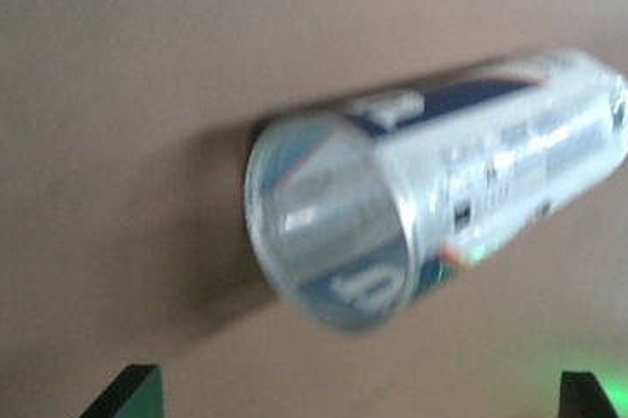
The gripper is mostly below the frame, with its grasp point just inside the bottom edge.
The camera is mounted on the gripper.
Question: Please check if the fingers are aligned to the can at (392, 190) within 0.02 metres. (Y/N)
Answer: N

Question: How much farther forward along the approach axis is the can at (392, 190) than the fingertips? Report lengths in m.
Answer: 0.059 metres

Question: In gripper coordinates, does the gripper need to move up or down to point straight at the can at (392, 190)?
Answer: up

